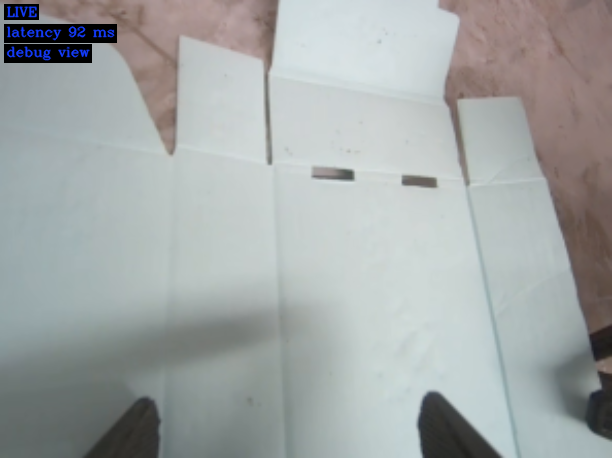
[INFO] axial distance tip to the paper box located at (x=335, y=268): 0.058 metres.
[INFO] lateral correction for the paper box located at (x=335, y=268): Right.
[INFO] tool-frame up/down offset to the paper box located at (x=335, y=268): Up by 0.006 metres.
